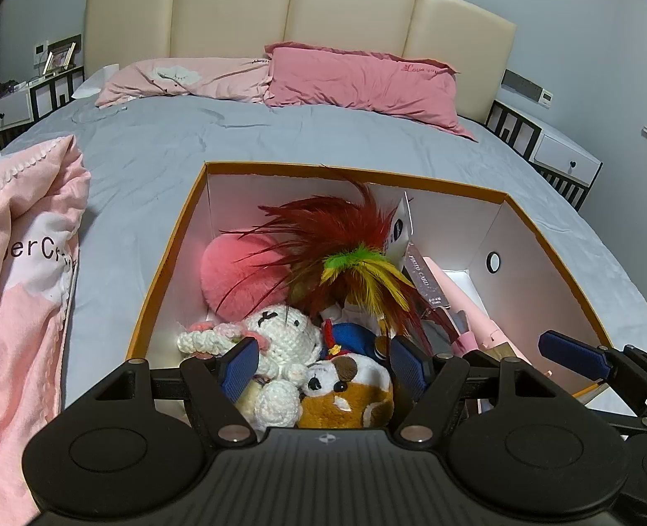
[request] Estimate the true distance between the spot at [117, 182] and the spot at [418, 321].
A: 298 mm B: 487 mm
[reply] B
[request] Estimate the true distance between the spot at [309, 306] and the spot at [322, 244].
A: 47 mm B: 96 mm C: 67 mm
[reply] A
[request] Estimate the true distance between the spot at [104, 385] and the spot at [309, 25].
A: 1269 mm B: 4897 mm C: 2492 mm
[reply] A
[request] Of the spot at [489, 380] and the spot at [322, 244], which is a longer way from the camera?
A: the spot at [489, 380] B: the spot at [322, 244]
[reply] B
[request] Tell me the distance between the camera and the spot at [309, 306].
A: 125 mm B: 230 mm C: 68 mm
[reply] B
